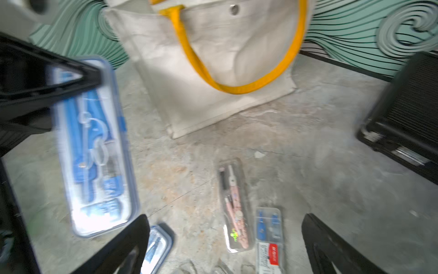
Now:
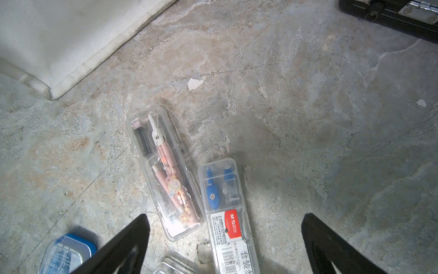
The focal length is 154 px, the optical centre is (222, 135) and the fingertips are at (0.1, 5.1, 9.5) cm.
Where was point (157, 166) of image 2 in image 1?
[228, 199]
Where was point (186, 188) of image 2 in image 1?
[245, 219]
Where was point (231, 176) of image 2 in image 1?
[276, 220]
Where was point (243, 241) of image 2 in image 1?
[279, 269]
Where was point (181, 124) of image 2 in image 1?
[246, 176]
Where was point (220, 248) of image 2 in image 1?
[261, 269]
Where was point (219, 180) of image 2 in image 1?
[268, 220]
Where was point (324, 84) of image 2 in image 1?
[344, 180]
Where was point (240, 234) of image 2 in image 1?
[278, 264]
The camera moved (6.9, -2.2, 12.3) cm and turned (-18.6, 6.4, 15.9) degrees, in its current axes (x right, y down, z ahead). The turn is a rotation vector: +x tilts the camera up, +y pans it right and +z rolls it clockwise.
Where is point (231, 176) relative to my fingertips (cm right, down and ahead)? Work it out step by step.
In image 1: (276, 220)
Lens distortion: small, but non-square pixels can throw off triangulation
Estimated depth ≈ 16.2 cm
Right of the camera ≈ 1.0 cm
Down from the camera ≈ 4.0 cm
From the fingertips = (right, down, depth) − fingertips = (1.0, 4.0, 16.2) − (0.1, 5.1, 9.5) = (0.9, -1.1, 6.7) cm
Would closing now pinch that exact spot? no
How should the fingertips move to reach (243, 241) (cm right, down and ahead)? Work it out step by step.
In image 1: (279, 269)
Lens distortion: small
Corrected for the turn = (279, 269) rotated by (18.6, -6.4, -15.9) degrees = (274, 183)
Disparity in y = 183 − 241 = -58 px
Pixels from centre = 183 − 135 = 48 px
Depth = (focal length × move down − pixels from centre × move ahead) / disparity = (154 × (-2.2) − 48 × 12.3) / (-58) = (-338.8 − 590.4) / (-58) = -929.2 / (-58) = 16.0 cm
Right of the camera ≈ 2.2 cm
Down from the camera ≈ 10.2 cm
From the fingertips = (right, down, depth) − fingertips = (2.2, 10.2, 16.0) − (0.1, 5.1, 9.5) = (2.1, 5.1, 6.5) cm
Would closing now pinch that exact spot? no
